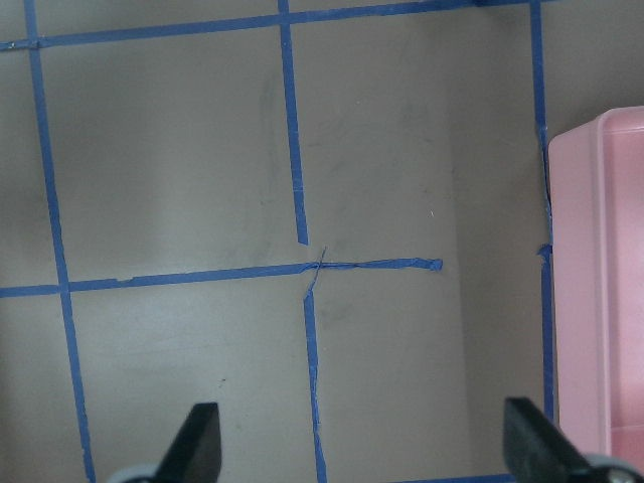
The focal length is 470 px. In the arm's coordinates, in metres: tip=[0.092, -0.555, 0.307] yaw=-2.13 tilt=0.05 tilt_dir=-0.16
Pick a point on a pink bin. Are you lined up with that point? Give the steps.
Pink bin: pixel (598, 156)
Where the gripper would land: (343, 285)
Gap right in the picture ≈ 0.194 m
Gap up in the picture ≈ 0.113 m
Picture right, in the arm's axes = (cos(yaw), sin(yaw)) = (cos(-2.13), sin(-2.13)) = (-0.531, -0.848)
Picture up, in the arm's axes = (-sin(yaw), cos(yaw)) = (0.848, -0.531)
Move = gap right × picture right + gap up × picture up = 0.194 × (-0.531, -0.848) + 0.113 × (0.848, -0.531) = (-0.007, -0.225) m
Goal = tip + move = (0.092, -0.555) + (-0.007, -0.225) = (0.085, -0.780) m
Length of the move = √((-0.007)² + (-0.225)²) = 0.225 m
Lined up (within 0.02 m)? 0.225 ≥ 0.02, so no
